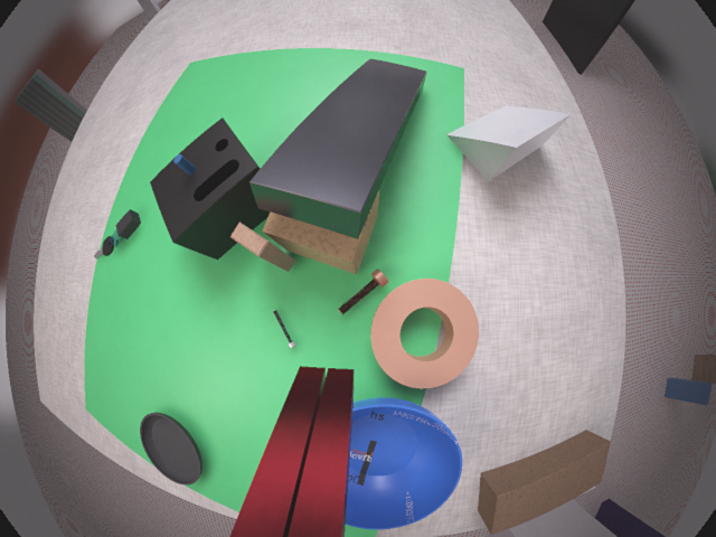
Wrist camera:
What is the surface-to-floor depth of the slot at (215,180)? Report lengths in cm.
1.2
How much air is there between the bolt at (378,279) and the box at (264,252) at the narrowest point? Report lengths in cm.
4.2
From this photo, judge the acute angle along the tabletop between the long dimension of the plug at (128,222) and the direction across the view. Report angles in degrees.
37
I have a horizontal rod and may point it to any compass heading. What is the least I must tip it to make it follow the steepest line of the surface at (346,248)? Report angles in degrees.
0
